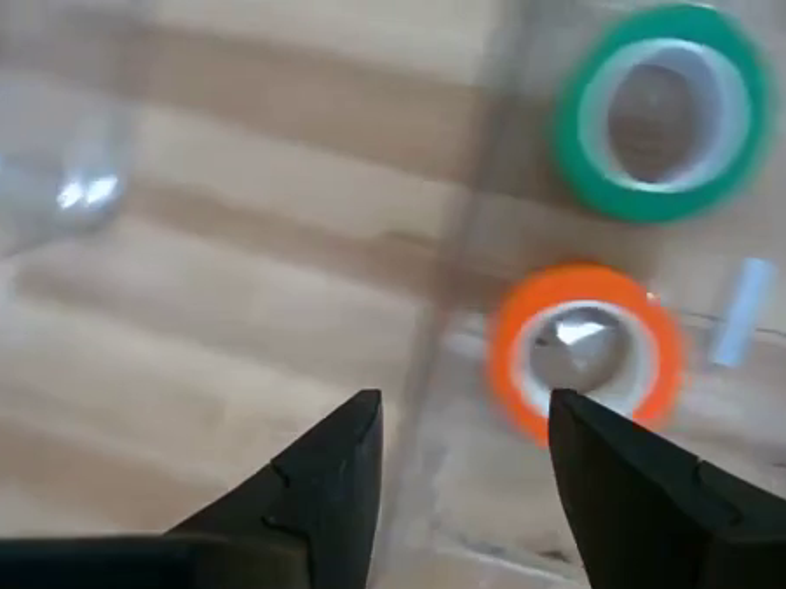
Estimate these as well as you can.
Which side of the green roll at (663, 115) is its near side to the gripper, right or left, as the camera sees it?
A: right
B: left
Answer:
B
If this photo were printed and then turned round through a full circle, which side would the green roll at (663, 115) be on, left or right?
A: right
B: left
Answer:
A
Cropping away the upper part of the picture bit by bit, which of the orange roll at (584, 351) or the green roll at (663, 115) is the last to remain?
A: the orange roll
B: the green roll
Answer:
A
